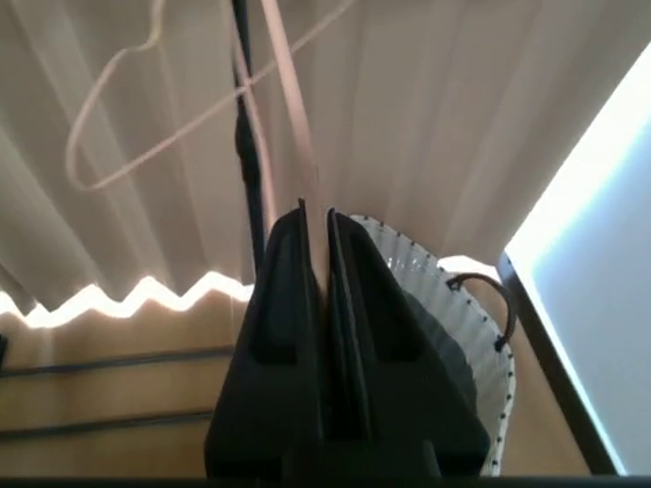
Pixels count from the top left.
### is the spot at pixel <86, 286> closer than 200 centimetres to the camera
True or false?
True.

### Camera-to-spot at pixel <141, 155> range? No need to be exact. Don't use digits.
Eighty-two centimetres.

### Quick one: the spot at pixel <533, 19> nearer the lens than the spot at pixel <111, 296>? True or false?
True.

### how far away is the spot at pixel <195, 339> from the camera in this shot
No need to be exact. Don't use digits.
One hundred eight centimetres.

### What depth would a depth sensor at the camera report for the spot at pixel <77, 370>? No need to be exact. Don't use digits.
One hundred one centimetres.

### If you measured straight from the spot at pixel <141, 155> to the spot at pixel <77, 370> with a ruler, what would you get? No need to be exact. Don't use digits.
Fifty-seven centimetres.

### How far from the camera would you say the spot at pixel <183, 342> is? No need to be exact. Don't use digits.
One hundred eight centimetres.

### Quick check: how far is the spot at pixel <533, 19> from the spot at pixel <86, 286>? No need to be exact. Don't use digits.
One hundred fourteen centimetres.

